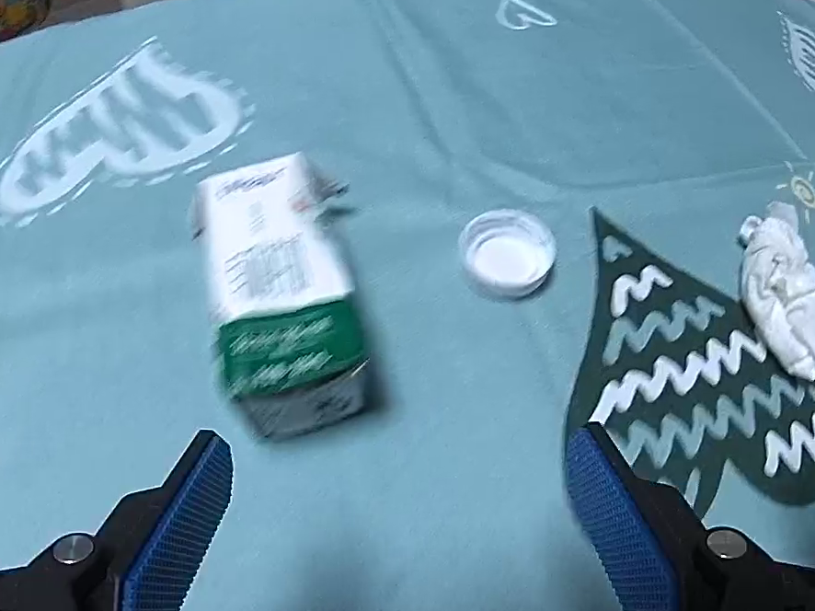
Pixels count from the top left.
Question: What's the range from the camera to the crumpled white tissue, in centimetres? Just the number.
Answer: 21.3

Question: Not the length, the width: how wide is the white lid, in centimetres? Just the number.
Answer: 4.1

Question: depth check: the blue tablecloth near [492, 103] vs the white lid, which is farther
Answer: blue tablecloth

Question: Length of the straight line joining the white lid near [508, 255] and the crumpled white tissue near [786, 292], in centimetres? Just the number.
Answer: 13.2

